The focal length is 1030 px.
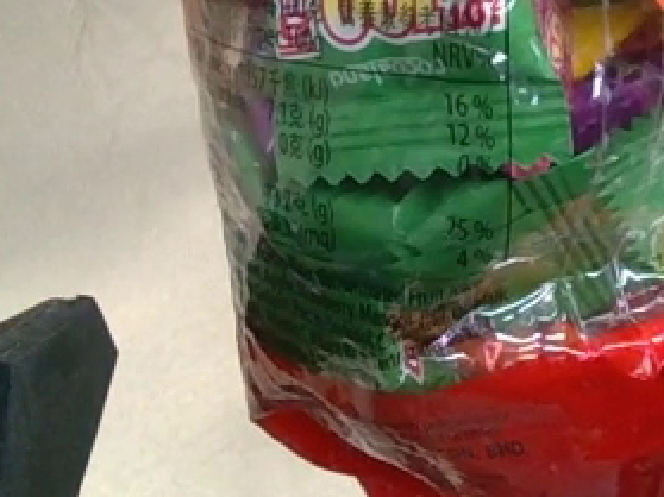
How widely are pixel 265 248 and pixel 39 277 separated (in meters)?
0.271

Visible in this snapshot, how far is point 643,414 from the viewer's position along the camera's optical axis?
0.119 m

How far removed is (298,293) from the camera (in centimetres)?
12.4

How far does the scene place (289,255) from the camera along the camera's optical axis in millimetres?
122

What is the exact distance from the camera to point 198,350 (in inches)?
15.96

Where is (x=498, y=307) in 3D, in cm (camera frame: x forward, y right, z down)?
(11.3, 1.9, 0.6)

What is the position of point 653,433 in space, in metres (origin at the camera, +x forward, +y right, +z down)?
(0.123, 0.039, 0.022)

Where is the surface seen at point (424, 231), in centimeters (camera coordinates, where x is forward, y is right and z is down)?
(11.1, 1.0, -0.2)

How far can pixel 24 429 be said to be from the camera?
0.128 m

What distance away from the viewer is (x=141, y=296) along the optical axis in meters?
0.399

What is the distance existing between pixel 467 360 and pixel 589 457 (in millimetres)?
22

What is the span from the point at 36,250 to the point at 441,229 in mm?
295

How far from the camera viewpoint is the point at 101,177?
40.5 centimetres

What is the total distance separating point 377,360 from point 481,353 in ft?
0.042

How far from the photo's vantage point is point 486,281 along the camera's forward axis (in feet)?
0.367

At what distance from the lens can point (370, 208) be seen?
112 millimetres
